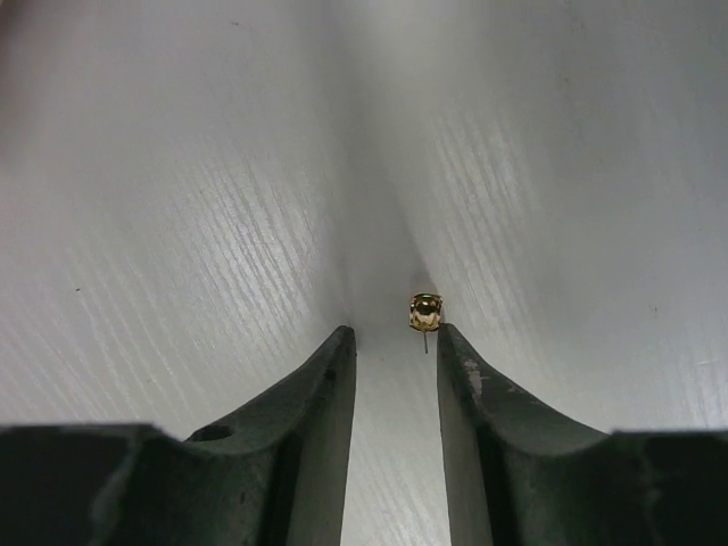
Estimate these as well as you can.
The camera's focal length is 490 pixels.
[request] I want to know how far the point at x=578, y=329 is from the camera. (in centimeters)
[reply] Maybe 14.9 centimeters.
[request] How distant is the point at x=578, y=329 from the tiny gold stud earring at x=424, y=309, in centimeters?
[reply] They're about 4.9 centimeters apart.
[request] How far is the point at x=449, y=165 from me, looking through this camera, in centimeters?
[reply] It's about 13.3 centimeters away.
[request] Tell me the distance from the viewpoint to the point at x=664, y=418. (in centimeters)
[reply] About 15.9 centimeters.
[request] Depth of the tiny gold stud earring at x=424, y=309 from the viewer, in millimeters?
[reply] Around 145 millimeters.
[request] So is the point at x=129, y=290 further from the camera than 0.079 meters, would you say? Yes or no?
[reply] Yes
